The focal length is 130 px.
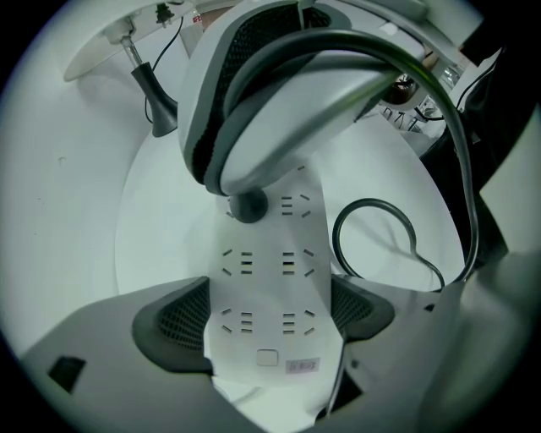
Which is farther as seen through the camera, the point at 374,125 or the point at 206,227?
the point at 374,125

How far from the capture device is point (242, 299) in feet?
0.214

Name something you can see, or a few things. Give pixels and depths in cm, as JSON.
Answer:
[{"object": "power strip", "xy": [265, 253], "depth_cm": 8.5}, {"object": "plug", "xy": [248, 206], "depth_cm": 7.9}]

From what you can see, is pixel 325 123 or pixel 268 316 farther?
pixel 268 316

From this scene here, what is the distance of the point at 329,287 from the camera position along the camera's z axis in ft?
0.254

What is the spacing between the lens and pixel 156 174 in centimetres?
14.8

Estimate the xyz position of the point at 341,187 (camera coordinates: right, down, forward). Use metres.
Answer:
(0.080, -0.034, 0.131)

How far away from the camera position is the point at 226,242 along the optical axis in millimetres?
83

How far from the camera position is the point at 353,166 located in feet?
0.460

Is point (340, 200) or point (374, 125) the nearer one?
point (340, 200)

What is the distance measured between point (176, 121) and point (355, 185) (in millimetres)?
319

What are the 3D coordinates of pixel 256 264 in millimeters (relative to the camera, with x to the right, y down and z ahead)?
(-10, 32, 83)

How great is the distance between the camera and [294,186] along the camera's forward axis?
9.7 cm

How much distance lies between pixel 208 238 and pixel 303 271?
0.092 meters

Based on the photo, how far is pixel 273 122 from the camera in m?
0.033

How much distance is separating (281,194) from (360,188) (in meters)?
0.104

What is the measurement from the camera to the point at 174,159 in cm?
15.4

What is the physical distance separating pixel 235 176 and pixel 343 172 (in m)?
0.142
